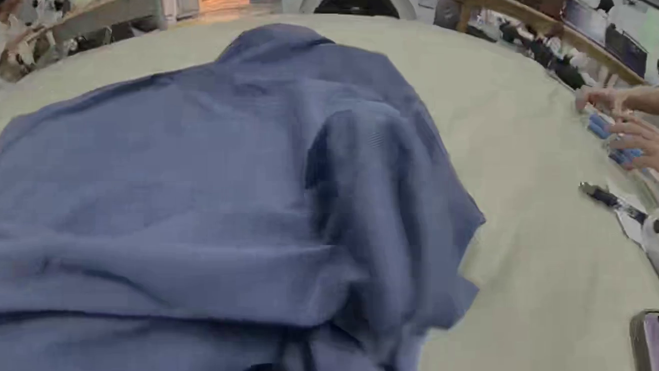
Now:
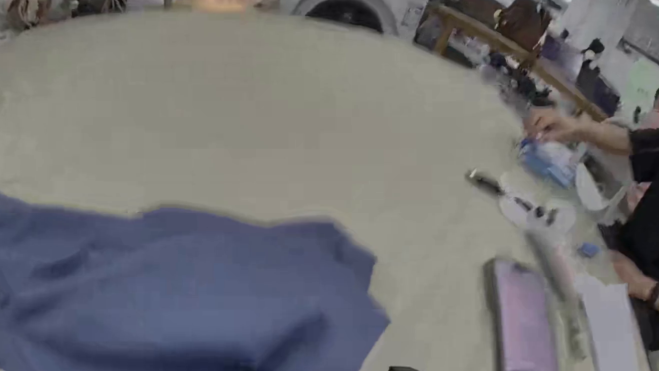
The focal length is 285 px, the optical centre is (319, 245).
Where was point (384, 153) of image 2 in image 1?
[489, 174]
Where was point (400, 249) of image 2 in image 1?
[556, 345]
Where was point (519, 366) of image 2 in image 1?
out of view
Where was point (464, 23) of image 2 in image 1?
out of view
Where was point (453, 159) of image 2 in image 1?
[559, 166]
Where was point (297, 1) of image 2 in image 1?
out of view
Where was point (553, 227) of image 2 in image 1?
out of view
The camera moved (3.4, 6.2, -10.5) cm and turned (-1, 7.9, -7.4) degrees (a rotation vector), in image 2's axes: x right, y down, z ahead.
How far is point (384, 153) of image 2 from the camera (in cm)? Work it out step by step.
In image 1: (489, 174)
Lens distortion: too large to triangulate
Estimated depth ≈ 30.4 cm
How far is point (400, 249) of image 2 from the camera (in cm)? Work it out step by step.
In image 1: (556, 345)
Lens distortion: too large to triangulate
Estimated depth ≈ 23.2 cm
